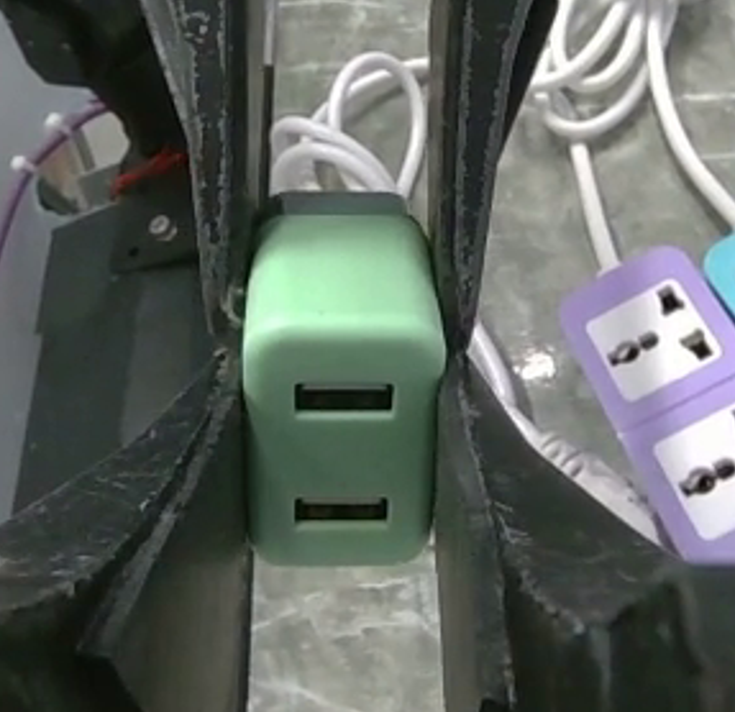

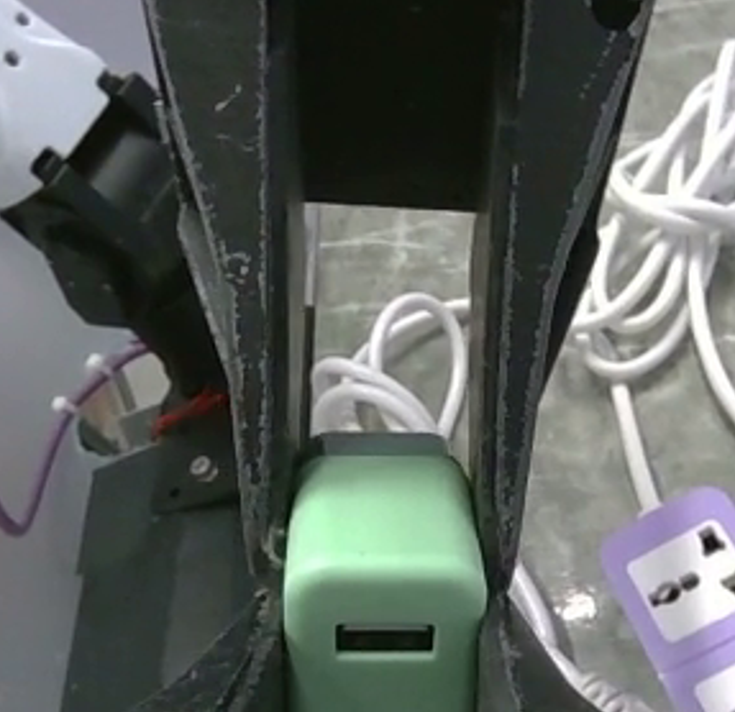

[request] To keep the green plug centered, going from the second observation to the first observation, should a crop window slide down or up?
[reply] up
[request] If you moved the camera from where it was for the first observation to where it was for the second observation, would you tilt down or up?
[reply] up
